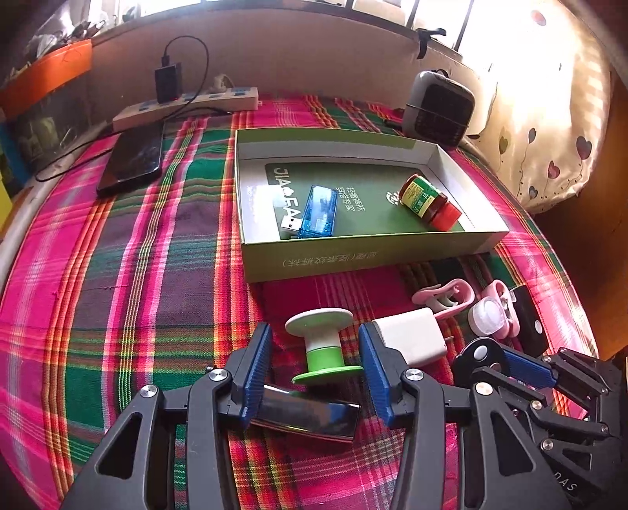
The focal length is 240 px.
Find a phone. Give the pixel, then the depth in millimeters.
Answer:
(133, 161), 189 millimeters

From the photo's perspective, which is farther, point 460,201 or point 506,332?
point 460,201

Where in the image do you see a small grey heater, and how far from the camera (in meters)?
(437, 105), 0.284 meters

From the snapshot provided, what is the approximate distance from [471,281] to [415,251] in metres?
0.072

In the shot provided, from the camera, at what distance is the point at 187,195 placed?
0.179 metres

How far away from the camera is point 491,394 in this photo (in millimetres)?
58

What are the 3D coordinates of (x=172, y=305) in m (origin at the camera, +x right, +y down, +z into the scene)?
(-0.084, 0.023, 0.125)

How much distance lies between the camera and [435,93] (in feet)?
0.885

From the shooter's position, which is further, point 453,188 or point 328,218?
point 453,188

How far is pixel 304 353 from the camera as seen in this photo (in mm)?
124

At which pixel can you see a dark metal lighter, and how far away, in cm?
(309,419), 9.6 cm

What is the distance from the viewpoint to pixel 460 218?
225 millimetres

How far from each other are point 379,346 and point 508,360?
0.103m

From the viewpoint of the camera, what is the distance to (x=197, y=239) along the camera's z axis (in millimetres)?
156

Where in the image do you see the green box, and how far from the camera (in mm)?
[365,257], 148 mm

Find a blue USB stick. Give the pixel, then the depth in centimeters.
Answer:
(316, 211), 16.4 centimeters

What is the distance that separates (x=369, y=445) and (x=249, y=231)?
0.505 feet

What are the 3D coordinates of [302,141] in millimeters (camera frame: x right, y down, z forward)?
(-11, -124, 217)

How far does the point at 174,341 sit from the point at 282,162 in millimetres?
186

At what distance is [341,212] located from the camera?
0.191 meters

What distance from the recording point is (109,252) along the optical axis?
0.136 m

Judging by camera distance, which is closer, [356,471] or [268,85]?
[356,471]

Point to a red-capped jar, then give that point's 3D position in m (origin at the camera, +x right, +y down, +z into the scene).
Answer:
[429, 201], at (0.099, -0.056, 0.185)
